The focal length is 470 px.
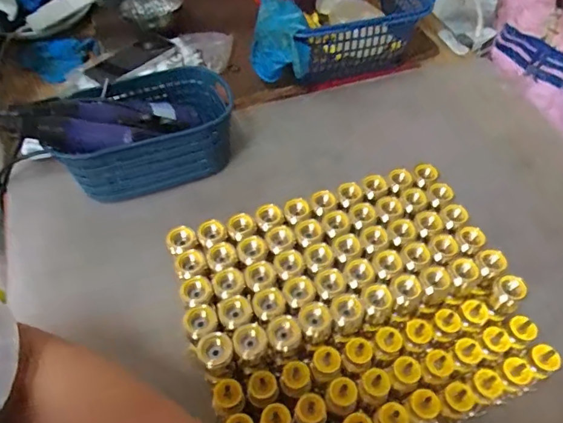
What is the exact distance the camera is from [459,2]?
1.054 m

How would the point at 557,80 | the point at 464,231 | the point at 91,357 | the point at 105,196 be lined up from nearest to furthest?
1. the point at 91,357
2. the point at 464,231
3. the point at 105,196
4. the point at 557,80

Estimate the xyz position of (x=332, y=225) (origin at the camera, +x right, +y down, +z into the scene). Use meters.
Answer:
(0.055, 0.015, 0.508)

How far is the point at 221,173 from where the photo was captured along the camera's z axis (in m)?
0.622

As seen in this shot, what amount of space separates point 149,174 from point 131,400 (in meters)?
0.322

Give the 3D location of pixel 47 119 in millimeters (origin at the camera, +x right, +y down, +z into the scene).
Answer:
(-266, -104, 536)

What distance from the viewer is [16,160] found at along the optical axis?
60.4 centimetres

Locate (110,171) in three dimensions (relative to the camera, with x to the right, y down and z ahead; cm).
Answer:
(-20.9, -4.8, 57.4)

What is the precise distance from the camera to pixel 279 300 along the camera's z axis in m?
0.446

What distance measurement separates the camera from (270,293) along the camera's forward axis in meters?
0.449

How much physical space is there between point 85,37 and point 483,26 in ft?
2.255

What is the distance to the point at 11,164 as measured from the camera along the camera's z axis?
61.3 centimetres

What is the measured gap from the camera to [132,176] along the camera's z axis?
58.8 centimetres

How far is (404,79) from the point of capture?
2.390 ft

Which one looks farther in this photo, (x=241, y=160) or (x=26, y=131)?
(x=241, y=160)

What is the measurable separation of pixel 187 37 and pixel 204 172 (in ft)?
0.996

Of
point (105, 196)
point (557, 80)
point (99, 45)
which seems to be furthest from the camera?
point (99, 45)

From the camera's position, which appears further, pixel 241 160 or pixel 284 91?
pixel 284 91

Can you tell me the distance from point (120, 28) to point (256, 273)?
53.2cm

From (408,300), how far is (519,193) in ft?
0.888

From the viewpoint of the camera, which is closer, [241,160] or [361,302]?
[361,302]

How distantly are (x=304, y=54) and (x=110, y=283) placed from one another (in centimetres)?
41.5

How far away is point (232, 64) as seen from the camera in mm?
786
